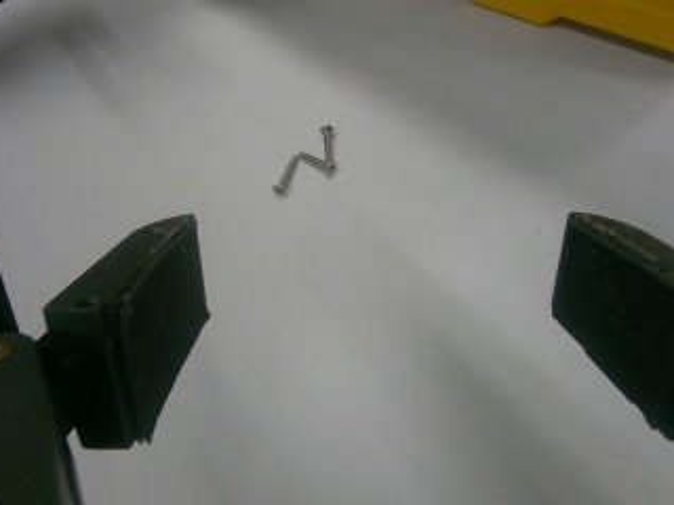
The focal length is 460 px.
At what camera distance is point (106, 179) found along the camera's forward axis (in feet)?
0.852

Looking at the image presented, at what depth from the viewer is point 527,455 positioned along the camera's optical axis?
13.1 centimetres

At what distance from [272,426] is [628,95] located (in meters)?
0.198

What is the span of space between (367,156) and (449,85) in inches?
2.29

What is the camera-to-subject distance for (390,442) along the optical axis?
0.143 metres

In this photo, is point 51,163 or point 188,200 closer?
point 188,200

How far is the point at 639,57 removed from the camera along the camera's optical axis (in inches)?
7.98

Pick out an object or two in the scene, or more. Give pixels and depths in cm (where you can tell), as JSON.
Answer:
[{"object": "screws", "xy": [316, 163], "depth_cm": 22.0}, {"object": "organizer", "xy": [639, 22]}]

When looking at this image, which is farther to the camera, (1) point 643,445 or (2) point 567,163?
(2) point 567,163

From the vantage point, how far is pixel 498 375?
14.5 centimetres

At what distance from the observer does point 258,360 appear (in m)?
0.172

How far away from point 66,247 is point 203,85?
126 mm

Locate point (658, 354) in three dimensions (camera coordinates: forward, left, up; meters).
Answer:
(0.072, -0.052, -0.017)

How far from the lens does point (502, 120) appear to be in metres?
0.204

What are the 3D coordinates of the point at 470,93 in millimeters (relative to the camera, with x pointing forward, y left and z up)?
(219, -65, 77)

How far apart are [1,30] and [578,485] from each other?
21.53 inches

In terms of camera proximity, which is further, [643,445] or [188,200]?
[188,200]

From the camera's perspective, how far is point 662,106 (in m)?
0.185
